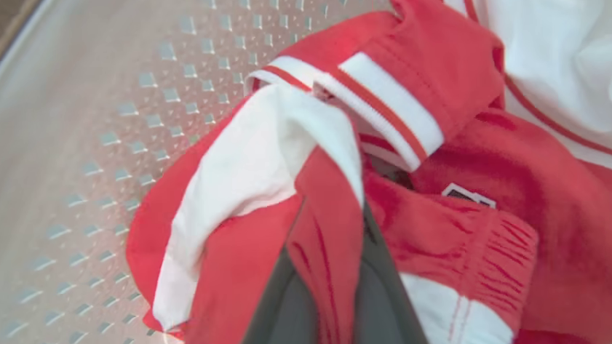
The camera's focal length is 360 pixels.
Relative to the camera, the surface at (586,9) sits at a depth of 13 cm.
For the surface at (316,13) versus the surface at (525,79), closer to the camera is the surface at (525,79).
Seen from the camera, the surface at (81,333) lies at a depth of 15 cm.
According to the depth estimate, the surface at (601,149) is 14 cm from the camera.
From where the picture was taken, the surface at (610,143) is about 14 cm away.
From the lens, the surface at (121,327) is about 16 cm away.
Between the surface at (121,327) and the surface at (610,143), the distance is 23 cm.
